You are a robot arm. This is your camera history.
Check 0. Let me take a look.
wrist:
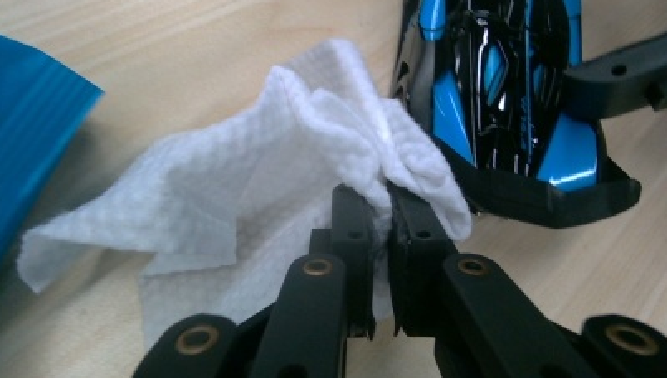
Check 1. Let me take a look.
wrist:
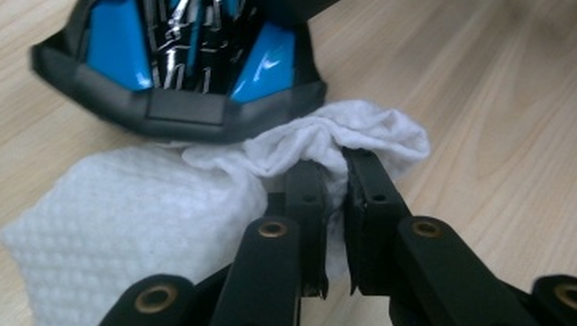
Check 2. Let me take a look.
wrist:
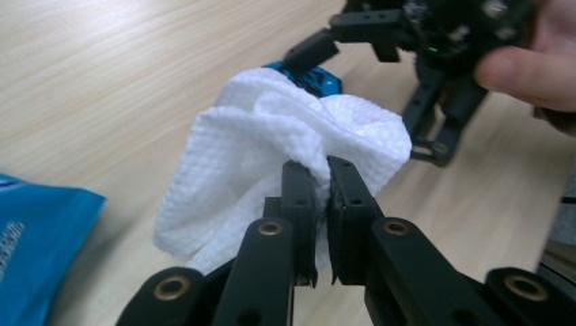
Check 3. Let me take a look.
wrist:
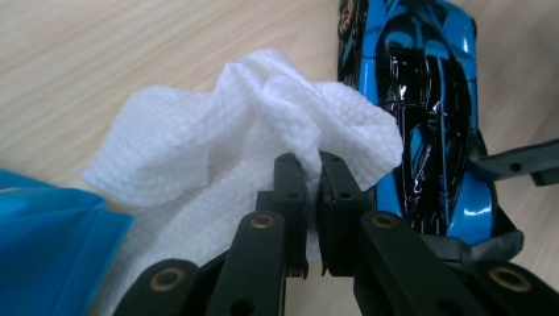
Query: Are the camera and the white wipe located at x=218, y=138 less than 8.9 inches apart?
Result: yes
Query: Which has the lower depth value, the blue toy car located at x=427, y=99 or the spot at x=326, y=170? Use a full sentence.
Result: Of the two, the blue toy car located at x=427, y=99 and the spot at x=326, y=170, the one nearest the camera is the spot at x=326, y=170.
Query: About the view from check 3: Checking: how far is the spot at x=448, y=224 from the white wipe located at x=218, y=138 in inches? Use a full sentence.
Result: The spot at x=448, y=224 and the white wipe located at x=218, y=138 sit about 3.7 inches from each other.
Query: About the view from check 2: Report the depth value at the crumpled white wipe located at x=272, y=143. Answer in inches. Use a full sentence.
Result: The crumpled white wipe located at x=272, y=143 appears at a camera distance of 3.7 inches.
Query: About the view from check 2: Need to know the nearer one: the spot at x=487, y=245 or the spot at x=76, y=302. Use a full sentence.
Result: Of the spot at x=487, y=245 and the spot at x=76, y=302, the one in front from the camera's view is the spot at x=76, y=302.
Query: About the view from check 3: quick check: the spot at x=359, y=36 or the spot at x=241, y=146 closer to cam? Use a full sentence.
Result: Measured from the camera, the closer of the spot at x=359, y=36 and the spot at x=241, y=146 is the spot at x=241, y=146.
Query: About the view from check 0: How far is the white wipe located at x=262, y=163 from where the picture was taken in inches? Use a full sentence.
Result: The white wipe located at x=262, y=163 sits 3.6 inches from the camera.
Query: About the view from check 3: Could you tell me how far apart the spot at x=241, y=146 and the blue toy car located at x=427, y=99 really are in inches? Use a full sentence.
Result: The real-world distance between the spot at x=241, y=146 and the blue toy car located at x=427, y=99 is approximately 3.1 inches.
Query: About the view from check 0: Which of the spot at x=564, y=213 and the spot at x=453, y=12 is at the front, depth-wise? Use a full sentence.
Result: Between the spot at x=564, y=213 and the spot at x=453, y=12, the one more in the foreground is the spot at x=564, y=213.
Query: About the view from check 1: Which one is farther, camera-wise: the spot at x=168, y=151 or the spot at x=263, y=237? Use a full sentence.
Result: Of the two, the spot at x=168, y=151 and the spot at x=263, y=237, the farther is the spot at x=168, y=151.
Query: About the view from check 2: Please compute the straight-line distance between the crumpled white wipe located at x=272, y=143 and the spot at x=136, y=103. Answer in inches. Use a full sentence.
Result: As the crow flies, the crumpled white wipe located at x=272, y=143 to the spot at x=136, y=103 is 6.8 inches.
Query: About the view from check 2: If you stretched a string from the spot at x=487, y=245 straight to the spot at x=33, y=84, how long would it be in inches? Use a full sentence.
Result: The distance from the spot at x=487, y=245 to the spot at x=33, y=84 is 14.0 inches.
